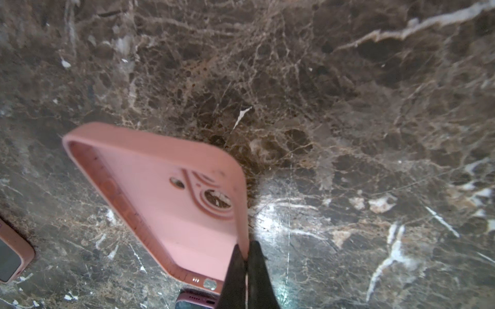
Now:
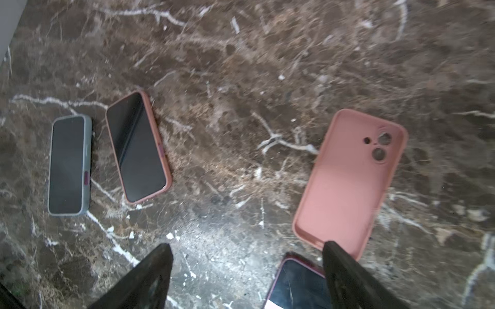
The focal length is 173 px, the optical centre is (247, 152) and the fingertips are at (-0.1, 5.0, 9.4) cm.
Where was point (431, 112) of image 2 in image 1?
[303, 57]
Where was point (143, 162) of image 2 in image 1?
out of view
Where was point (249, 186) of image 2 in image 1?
[110, 233]
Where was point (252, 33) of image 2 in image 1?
out of view
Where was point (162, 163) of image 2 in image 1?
[3, 240]
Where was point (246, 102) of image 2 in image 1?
[45, 123]
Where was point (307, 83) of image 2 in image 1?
[105, 63]
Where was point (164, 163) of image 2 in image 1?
[7, 238]
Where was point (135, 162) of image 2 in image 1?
out of view
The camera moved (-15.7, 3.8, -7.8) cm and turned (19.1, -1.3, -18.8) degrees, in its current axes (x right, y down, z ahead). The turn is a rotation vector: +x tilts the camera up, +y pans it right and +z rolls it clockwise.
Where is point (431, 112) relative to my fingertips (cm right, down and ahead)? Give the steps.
In image 1: (303, 57)
Lens distortion: small
With the camera's turn undone = (303, 57) rotated by (-19.1, 1.3, 18.8) degrees = (318, 142)
Parallax in x = 318 - 431 = -113 px
Pixels from centre = 318 - 247 = 71 px
Depth = (focal length * move right - pixels from centre * move ahead) / parallax = (173 * (-15.7) - 71 * (-7.8)) / (-113) = (-2716.1 - (-553.8)) / (-113) = -2162.3 / (-113) = 19.1 cm
Right of the camera ~ 20.4 cm
Down from the camera ~ -4.2 cm
From the fingertips = (right, down, depth) - fingertips = (20.4, -4.2, 19.1) - (-0.1, 5.0, 9.4) = (20.5, -9.2, 9.7) cm
Would the fingertips close on that exact spot? no
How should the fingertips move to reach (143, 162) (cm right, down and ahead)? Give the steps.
In image 1: out of view, so can't triangulate
Depth ~ 24.9 cm
Right of the camera ~ -14.9 cm
Down from the camera ~ 1.3 cm
From the fingertips = (right, down, depth) - fingertips = (-14.9, 1.3, 24.9) - (-0.1, 5.0, 9.4) = (-14.8, -3.7, 15.5) cm
Would the fingertips close on that exact spot? no
